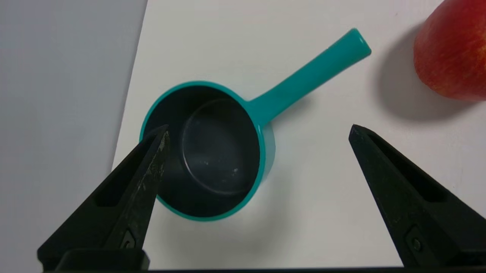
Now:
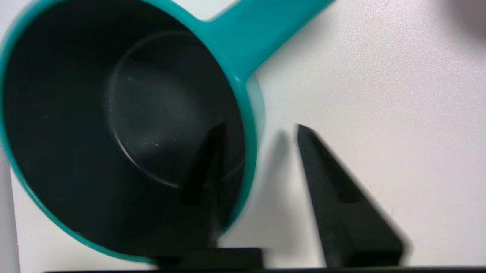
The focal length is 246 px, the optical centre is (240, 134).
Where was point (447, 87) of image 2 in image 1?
hidden
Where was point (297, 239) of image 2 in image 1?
[293, 241]
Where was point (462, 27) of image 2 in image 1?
[389, 109]
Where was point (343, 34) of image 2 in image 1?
[323, 108]
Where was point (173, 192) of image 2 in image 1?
[213, 194]
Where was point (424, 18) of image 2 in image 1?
[368, 103]
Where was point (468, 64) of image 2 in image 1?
[395, 130]
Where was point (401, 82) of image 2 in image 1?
hidden
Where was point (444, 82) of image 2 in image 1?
hidden
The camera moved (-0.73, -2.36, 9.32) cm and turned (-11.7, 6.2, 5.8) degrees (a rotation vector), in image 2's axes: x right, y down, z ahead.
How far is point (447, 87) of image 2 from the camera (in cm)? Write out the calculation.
Match in image 1: hidden, so can't triangulate
Estimated depth ~ 12.6 cm
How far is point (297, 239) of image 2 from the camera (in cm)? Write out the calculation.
Match in image 1: (293, 241)
Lens distortion: small
Without the rotation = (293, 241) rotated by (11.7, -6.2, -5.8) degrees = (271, 180)
Shift in y = 180 - 239 = -59 px
Pixels from centre = 180 - 134 = 46 px
Depth = (focal length * move down - pixels from centre * move ahead) / shift = (246 * (-2.36) - 46 * 9.32) / (-59) = (-580.56 - 428.72) / (-59) = -1009.28 / (-59) = 17.1 cm
